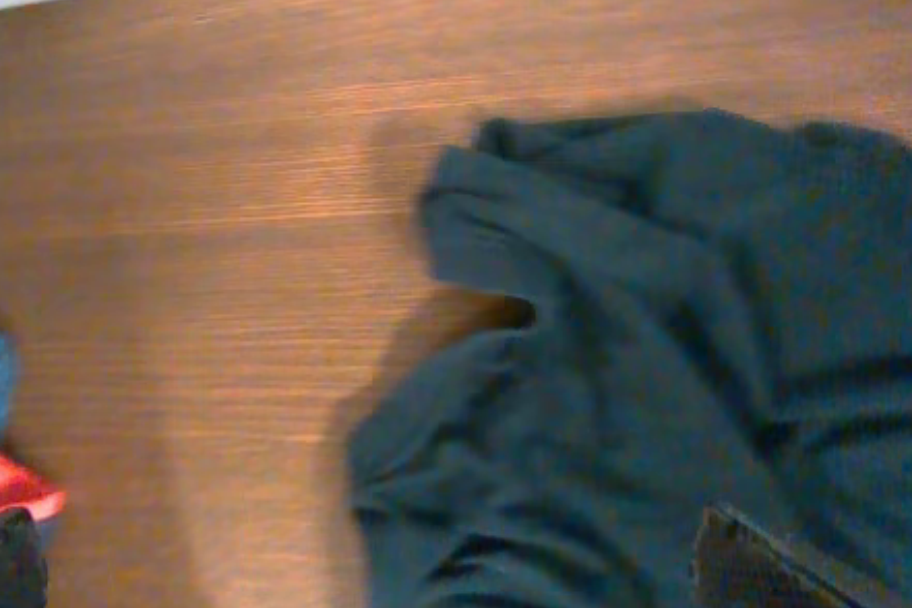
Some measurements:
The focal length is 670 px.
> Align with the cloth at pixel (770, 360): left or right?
Right.
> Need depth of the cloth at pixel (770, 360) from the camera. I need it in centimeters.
25.6 cm.
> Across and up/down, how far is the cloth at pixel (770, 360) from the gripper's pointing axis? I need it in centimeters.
15.3 cm to the right, then 6.0 cm down.
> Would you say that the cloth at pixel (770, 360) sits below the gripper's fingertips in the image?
No.
